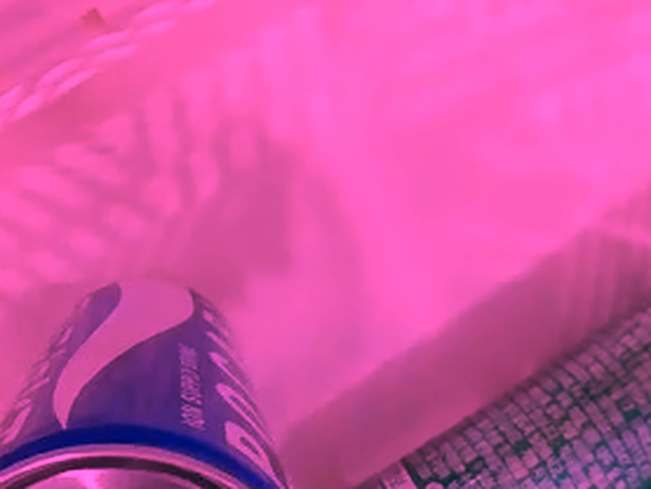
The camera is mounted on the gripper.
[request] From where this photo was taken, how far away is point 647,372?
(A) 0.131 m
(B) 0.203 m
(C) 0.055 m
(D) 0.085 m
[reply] (B) 0.203 m
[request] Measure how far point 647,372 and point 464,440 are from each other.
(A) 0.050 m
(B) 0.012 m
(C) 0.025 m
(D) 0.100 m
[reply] (A) 0.050 m
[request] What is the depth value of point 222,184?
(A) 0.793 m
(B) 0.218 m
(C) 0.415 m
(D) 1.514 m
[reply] (B) 0.218 m
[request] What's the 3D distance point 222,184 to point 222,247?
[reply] 0.016 m
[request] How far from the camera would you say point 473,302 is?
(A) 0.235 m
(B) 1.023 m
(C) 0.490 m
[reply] (A) 0.235 m
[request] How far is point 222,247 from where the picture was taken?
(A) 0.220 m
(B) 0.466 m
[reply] (A) 0.220 m
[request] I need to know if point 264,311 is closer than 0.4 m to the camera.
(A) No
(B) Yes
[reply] (B) Yes
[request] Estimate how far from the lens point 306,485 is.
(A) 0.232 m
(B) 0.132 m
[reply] (A) 0.232 m
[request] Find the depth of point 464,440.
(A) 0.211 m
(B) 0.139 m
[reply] (A) 0.211 m
